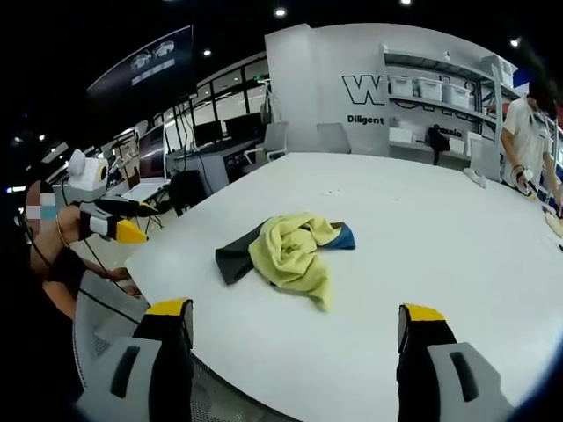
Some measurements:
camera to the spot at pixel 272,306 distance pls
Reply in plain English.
The range from the camera to the spot at pixel 272,306 is 28.2 centimetres.
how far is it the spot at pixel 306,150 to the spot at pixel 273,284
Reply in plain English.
The spot at pixel 306,150 and the spot at pixel 273,284 sit about 257.4 centimetres from each other.
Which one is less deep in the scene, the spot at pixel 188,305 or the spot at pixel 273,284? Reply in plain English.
Comparing the spot at pixel 188,305 with the spot at pixel 273,284, the nearer to the camera is the spot at pixel 188,305.
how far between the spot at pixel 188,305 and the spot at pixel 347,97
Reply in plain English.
The vector from the spot at pixel 188,305 to the spot at pixel 347,97 has a length of 286.1 centimetres.
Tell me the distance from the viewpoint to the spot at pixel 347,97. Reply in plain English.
The spot at pixel 347,97 has a depth from the camera of 213.6 centimetres.
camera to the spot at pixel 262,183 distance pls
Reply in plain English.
The image puts the spot at pixel 262,183 at a depth of 78.0 centimetres.
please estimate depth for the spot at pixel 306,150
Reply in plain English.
Seen from the camera, the spot at pixel 306,150 lies at a depth of 261.2 centimetres.
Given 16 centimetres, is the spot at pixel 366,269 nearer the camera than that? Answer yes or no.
no
